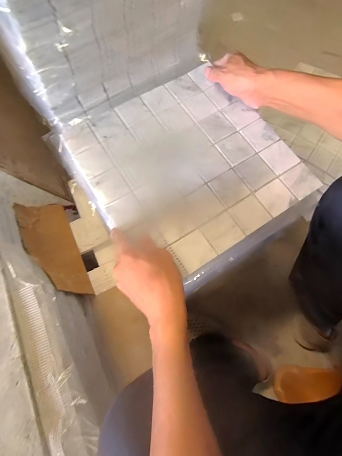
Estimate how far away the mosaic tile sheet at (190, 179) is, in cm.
37.1
